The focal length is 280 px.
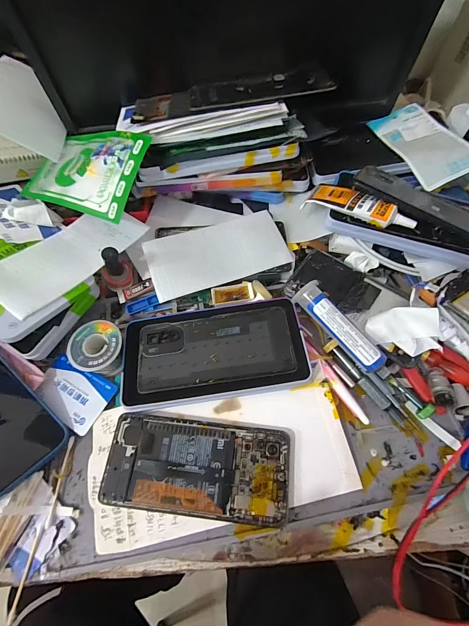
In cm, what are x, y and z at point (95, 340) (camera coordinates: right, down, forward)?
(-14.3, 2.9, 29.0)

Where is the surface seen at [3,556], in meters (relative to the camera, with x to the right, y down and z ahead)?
(-0.190, 0.201, 0.229)

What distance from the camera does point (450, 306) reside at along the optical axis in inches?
12.04

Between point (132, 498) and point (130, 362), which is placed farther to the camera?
point (130, 362)

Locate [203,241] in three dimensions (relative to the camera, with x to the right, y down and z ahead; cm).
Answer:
(-3.7, -8.7, 34.3)

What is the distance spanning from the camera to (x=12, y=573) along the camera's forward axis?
229mm

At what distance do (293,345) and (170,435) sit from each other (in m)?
0.147

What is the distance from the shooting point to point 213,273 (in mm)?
325

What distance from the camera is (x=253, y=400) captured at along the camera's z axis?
276 millimetres

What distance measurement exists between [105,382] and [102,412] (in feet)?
0.103

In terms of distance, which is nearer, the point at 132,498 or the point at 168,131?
the point at 132,498

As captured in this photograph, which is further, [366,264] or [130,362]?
[366,264]

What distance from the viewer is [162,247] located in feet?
1.090

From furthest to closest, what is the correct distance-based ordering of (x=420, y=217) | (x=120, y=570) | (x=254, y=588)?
(x=254, y=588), (x=420, y=217), (x=120, y=570)

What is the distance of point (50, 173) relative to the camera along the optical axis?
342 mm

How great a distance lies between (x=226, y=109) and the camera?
30.5cm

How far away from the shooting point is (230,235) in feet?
1.141

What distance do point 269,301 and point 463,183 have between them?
13.73 inches

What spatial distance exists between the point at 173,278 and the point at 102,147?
6.50 inches

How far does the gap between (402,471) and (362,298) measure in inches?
6.71

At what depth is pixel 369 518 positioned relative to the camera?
23.7 cm

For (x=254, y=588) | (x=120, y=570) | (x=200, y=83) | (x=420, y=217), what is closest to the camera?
(x=120, y=570)

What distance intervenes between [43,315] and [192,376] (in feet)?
0.510
